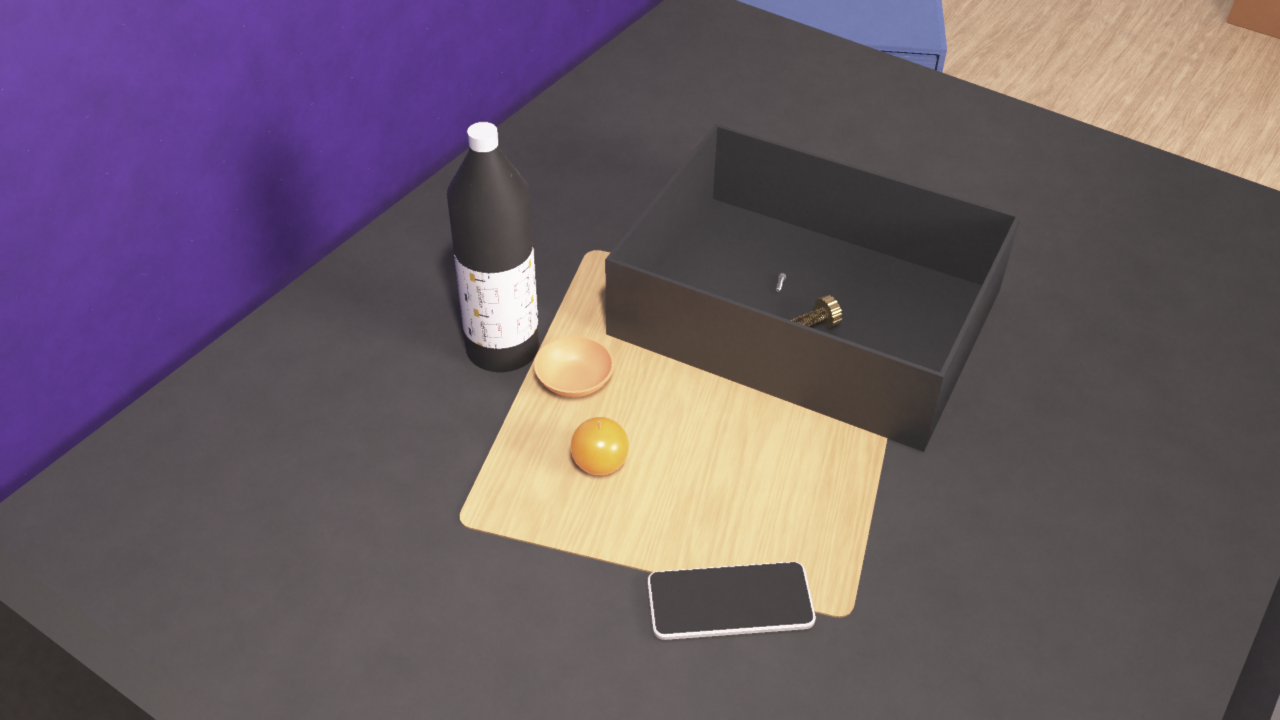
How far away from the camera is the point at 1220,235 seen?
5.553 feet

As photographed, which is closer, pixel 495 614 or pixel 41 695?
pixel 41 695

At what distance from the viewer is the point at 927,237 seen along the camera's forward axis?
160.1cm

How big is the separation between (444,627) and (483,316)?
362 millimetres

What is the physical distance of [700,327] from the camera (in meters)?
1.46

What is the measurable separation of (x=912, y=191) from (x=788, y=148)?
165 millimetres

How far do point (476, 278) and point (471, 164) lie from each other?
137 millimetres

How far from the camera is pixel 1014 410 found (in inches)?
57.84

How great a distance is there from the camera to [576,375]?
1.49 m

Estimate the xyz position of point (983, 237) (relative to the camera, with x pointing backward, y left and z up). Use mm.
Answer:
(-1562, -419, 149)

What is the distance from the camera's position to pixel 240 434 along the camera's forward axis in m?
1.43

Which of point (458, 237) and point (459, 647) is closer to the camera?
point (459, 647)

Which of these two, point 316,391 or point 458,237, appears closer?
point 458,237

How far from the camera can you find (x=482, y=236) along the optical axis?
1356mm

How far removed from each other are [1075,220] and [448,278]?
2.733 ft

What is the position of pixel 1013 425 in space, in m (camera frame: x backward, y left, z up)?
(-1.453, -0.424, -0.074)

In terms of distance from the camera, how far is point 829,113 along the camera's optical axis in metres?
1.88

